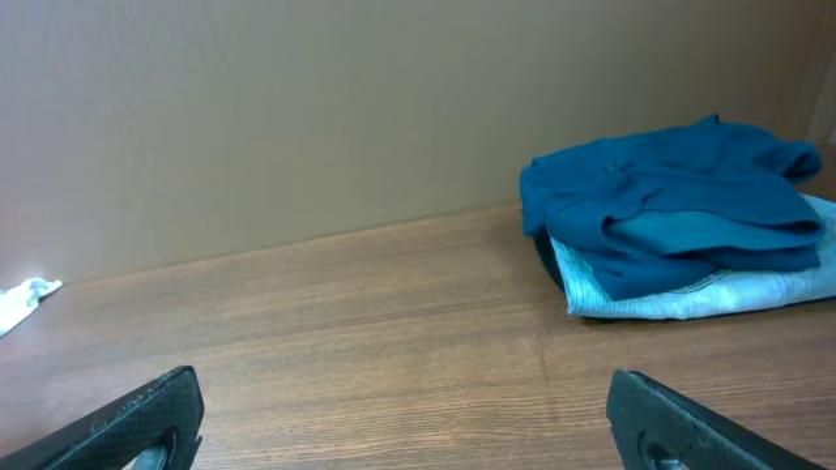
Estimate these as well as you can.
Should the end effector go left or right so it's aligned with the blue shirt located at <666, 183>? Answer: Looks like right.
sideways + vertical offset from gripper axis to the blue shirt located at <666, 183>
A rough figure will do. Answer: In the gripper frame, pointing the fingers straight at the blue shirt located at <666, 183> calls for a shift of 23 centimeters right and 5 centimeters down.
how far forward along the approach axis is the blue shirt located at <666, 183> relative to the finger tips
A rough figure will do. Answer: 30 centimeters.
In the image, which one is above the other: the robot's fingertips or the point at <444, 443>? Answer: In the image, the robot's fingertips are above the point at <444, 443>.
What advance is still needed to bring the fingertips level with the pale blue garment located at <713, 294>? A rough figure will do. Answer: Approx. 21 centimeters.
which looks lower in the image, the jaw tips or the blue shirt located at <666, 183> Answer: The jaw tips are lower in the image.
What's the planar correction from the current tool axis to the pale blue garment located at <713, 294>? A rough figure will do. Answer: Move the gripper 24 centimeters right and 11 centimeters down.
